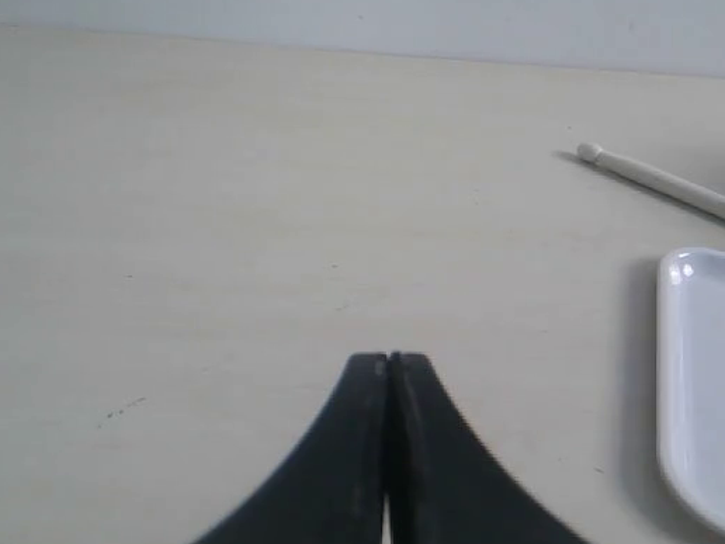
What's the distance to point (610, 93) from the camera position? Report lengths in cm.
Seen from the camera, point (610, 93) lies at a depth of 61.3 centimetres.
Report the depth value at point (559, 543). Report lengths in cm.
The camera is separated from point (559, 543) by 6.7 centimetres.
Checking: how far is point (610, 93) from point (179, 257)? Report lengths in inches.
The distance separating point (610, 93) and point (179, 257) is roughly 16.6 inches.
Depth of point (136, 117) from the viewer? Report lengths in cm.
In this image, the depth of point (136, 117) is roughly 53.0 centimetres.
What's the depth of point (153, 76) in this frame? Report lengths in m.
Point (153, 76) lies at roughly 0.592 metres from the camera.
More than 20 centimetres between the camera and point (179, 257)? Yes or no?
yes
